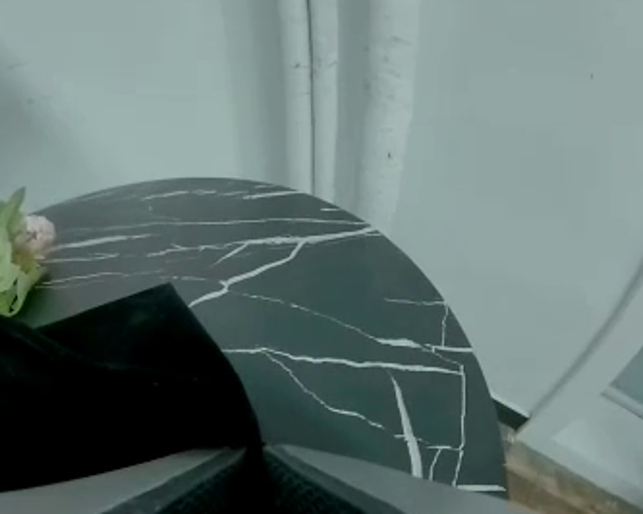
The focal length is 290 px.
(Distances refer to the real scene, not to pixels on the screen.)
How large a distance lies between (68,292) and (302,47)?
0.555 metres

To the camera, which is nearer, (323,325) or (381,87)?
(323,325)

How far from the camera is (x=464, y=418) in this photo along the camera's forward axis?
136 millimetres

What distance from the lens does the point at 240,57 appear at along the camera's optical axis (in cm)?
73.9

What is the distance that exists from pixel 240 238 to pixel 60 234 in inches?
10.97

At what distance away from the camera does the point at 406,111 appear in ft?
1.575

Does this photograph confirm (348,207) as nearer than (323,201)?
No

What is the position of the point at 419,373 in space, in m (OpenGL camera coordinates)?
(0.059, -0.065, -0.161)

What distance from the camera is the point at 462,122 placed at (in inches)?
21.62

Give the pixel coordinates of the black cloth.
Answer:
[27, 375]

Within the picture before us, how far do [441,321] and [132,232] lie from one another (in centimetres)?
33.6

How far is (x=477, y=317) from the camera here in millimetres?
723

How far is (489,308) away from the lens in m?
0.700

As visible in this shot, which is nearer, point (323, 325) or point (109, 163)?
point (323, 325)

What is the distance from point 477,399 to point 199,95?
2.696ft

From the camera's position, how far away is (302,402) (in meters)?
0.140

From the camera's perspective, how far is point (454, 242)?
65.5cm

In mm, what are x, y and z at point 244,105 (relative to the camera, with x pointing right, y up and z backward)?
(-205, 443, -795)
